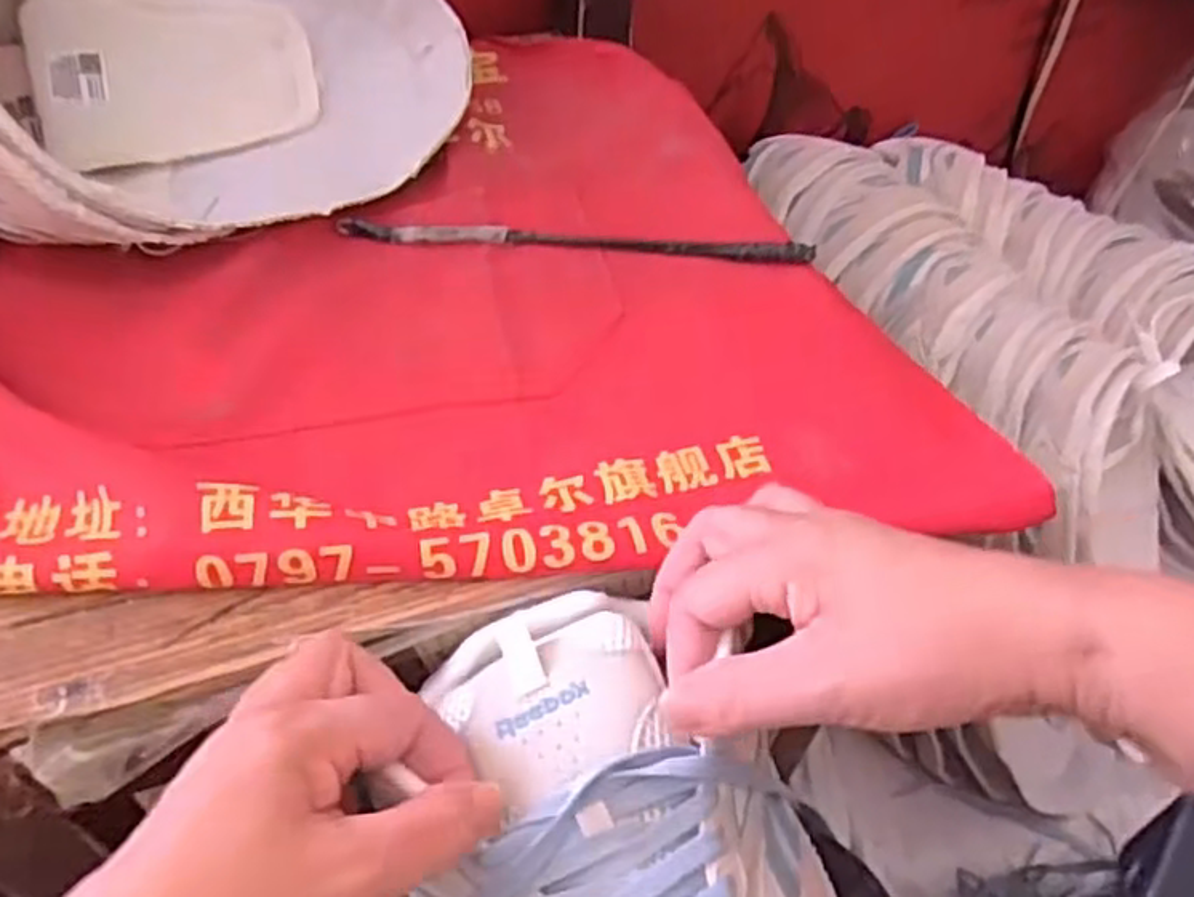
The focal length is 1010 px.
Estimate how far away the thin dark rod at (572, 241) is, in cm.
50.2
